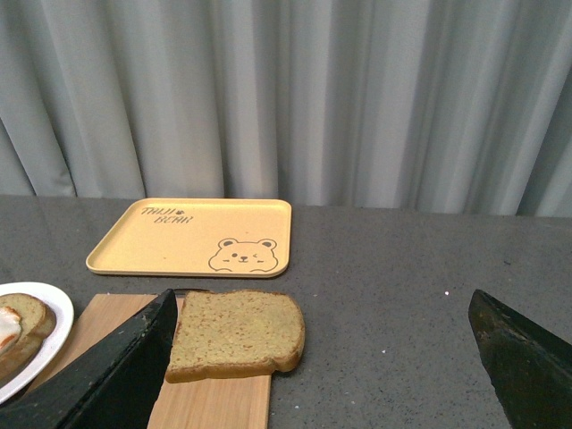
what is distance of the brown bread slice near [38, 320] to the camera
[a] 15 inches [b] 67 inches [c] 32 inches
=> [a]
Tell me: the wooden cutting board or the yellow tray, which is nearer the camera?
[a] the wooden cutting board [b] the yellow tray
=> [a]
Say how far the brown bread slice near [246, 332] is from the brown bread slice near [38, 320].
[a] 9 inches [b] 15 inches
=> [a]
